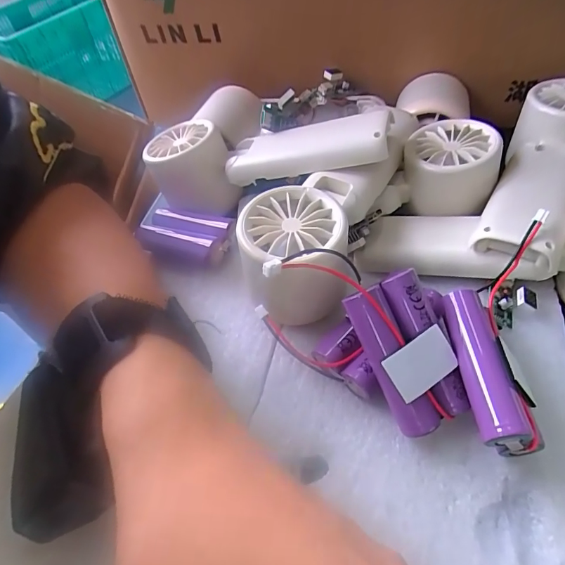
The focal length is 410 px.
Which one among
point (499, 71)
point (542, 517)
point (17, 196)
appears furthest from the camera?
point (499, 71)

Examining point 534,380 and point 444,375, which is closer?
point 444,375

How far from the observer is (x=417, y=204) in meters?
0.265

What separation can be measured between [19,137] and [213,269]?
0.126 meters

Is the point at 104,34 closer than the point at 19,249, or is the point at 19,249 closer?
the point at 19,249

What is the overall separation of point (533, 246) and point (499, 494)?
0.371 ft

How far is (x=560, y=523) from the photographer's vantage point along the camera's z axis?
0.160 metres

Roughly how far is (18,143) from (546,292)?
296 mm

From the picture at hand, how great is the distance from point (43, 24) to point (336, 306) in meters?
2.422

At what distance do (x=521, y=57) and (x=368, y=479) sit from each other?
0.435 m

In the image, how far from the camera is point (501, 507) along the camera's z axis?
0.167 meters

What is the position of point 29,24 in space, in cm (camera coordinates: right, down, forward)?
(-123.7, -126.5, 201.9)

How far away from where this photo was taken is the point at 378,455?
0.601 feet

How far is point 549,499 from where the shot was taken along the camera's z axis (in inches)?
6.54

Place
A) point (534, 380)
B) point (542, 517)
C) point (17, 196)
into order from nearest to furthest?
point (542, 517) < point (534, 380) < point (17, 196)

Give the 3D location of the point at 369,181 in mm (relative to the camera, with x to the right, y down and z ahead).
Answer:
(50, -58, 236)

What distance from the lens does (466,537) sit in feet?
0.531

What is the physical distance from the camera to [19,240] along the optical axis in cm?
20.9

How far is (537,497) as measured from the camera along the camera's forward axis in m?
0.168

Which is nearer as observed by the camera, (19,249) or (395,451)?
(395,451)

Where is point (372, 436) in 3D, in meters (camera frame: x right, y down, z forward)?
(0.041, 0.070, 0.189)

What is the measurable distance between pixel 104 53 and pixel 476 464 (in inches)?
88.21

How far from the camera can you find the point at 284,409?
0.201m
